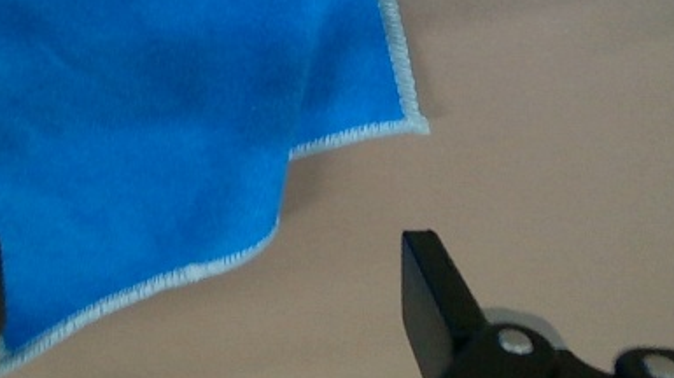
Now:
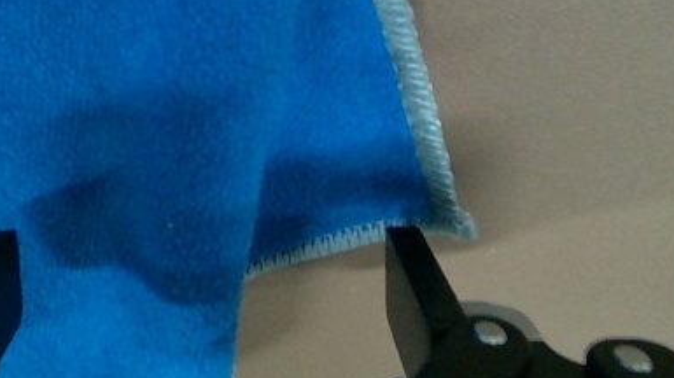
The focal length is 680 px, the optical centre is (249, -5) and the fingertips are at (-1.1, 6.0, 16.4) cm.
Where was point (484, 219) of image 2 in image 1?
[433, 120]
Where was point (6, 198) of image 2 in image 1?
[144, 99]
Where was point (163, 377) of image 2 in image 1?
[240, 205]
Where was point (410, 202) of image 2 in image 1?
[390, 110]
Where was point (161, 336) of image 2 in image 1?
[239, 180]
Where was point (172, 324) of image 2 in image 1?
[245, 172]
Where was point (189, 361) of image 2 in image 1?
[256, 195]
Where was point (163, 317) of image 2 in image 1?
[240, 168]
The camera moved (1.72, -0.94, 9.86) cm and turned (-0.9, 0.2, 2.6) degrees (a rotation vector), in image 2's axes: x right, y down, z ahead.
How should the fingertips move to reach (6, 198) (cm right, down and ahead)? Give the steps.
Match in image 1: (144, 99)
Lens distortion: small
Corrected for the turn = (144, 99) rotated by (0.9, -0.2, -2.6) degrees = (146, 93)
Parallax in x = 146 − 6 = 140 px
Pixels from centre = 146 − 249 = -103 px
Depth = (focal length × move right − pixels from centre × move ahead) / parallax = (680 × 1.72 − (-103) × 9.86) / 140 = (1169.6 − (-1015.58)) / 140 = 2185.18 / 140 = 15.6 cm
Right of the camera = (x − centre x) × depth / focal length = (6 − 249) × 15.6 / 680 = -5.6 cm
Down from the camera = (y − centre y) × depth / focal length = (198 − (-5)) × 15.6 / 680 = 4.7 cm
From the fingertips = (right, down, depth) − fingertips = (-5.6, 4.7, 15.6) − (-1.1, 6.0, 16.4) = (-4.5, -1.3, -0.8) cm
Between the fingers? maybe
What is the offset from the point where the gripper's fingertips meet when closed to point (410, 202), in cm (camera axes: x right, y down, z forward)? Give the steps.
Match in image 1: (390, 110)
Lens distortion: small
Corrected for the turn = (390, 110) rotated by (0.9, -0.2, -2.6) degrees = (392, 93)
Parallax in y = 93 − 202 = -109 px
Pixels from centre = 93 − (-5) = 98 px
Depth = (focal length × move down − pixels from centre × move ahead) / parallax = (680 × (-0.94) − 98 × 9.86) / (-109) = (-639.2 − 966.28) / (-109) = -1605.48 / (-109) = 14.7 cm
Right of the camera = (x − centre x) × depth / focal length = (410 − 249) × 14.7 / 680 = 3.5 cm
Down from the camera = (y − centre y) × depth / focal length = (202 − (-5)) × 14.7 / 680 = 4.5 cm
From the fingertips = (right, down, depth) − fingertips = (3.5, 4.5, 14.7) − (-1.1, 6.0, 16.4) = (4.6, -1.5, -1.7) cm
Between the fingers? maybe
